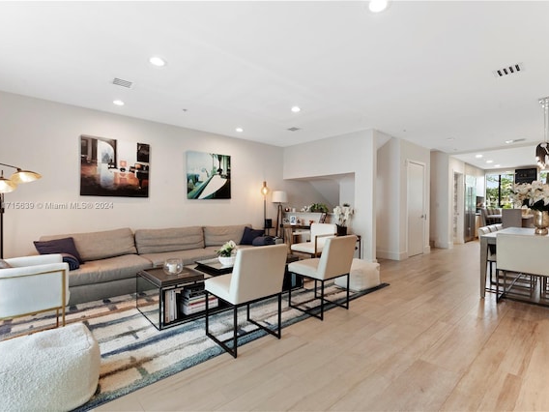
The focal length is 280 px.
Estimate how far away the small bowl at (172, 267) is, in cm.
306.4
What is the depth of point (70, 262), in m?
3.344
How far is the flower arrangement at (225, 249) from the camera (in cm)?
331.8
